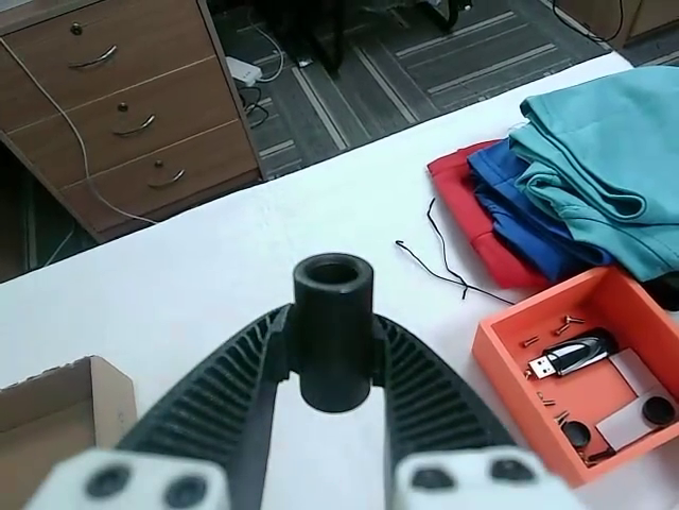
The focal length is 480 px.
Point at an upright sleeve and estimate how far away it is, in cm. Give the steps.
Location: (334, 308)
Edges: (292, 332), (374, 333)
Size in pixels = √((374 − 292)² + (333 − 332)²) = 82 px
Real size ≈ 2.2 cm
Depth = focal length × real size ÷ size in pixels = 480 × 2.2 ÷ 82 = 12.9 cm
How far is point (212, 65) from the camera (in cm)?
106.9
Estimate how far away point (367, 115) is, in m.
1.39
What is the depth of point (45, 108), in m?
1.00
